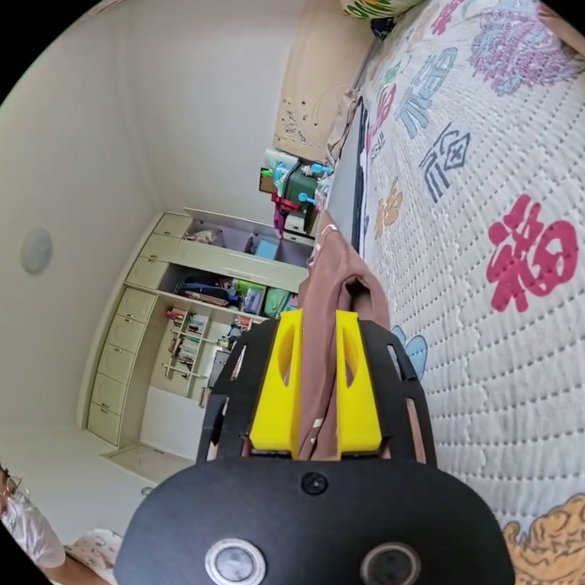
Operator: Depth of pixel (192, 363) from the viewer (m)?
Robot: around 2.83 meters
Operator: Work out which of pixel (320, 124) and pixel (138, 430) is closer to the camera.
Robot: pixel (320, 124)
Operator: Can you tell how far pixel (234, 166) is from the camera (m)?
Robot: around 2.39 meters
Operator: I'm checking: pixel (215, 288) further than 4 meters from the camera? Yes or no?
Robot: no
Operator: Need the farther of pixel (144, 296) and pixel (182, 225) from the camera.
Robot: pixel (182, 225)
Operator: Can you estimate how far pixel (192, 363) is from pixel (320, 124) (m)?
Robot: around 3.26 meters
